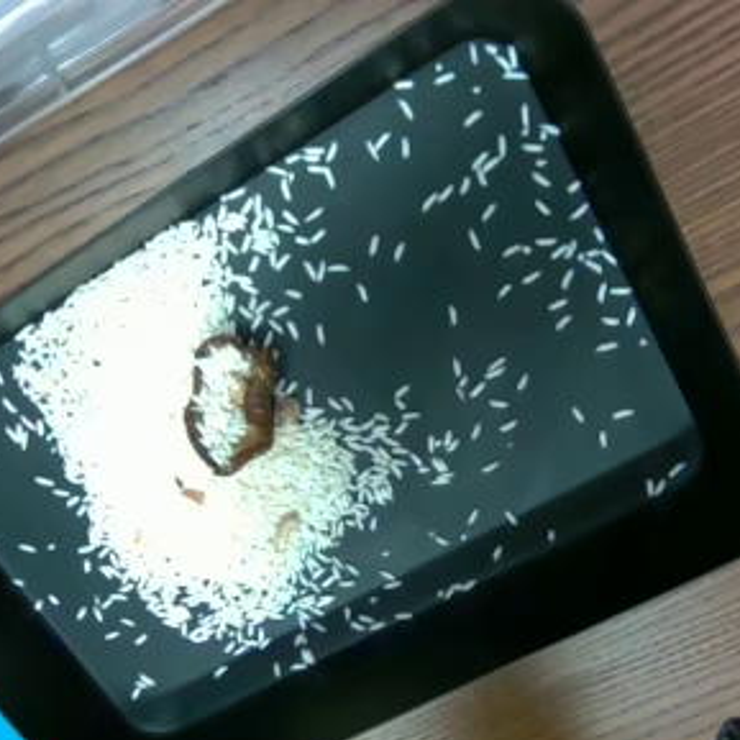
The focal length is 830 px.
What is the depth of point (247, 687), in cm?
33.5
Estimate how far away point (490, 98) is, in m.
0.251
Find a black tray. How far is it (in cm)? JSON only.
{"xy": [608, 541], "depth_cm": 29.8}
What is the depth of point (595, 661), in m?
0.325
